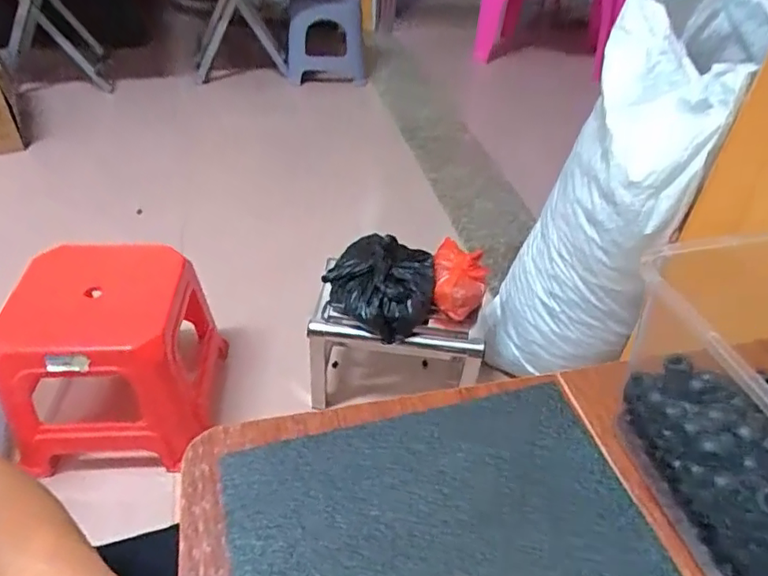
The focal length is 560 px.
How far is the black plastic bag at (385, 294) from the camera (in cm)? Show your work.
Opposite edges: (340, 255), (430, 314)
Physical size ≈ 18.5 cm
Size in pixels = √((430 − 340)² + (314 − 255)²) = 108 px
Distance = focal length × physical size / size in pixels = 560 × 18.5 / 108 = 95.9 cm
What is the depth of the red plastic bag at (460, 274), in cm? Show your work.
Opposite edges: (453, 239), (453, 321)
Physical size ≈ 14.4 cm
Size in pixels = 321 − 239 = 82 px
Distance = focal length × physical size / size in pixels = 560 × 14.4 / 82 = 98.3 cm
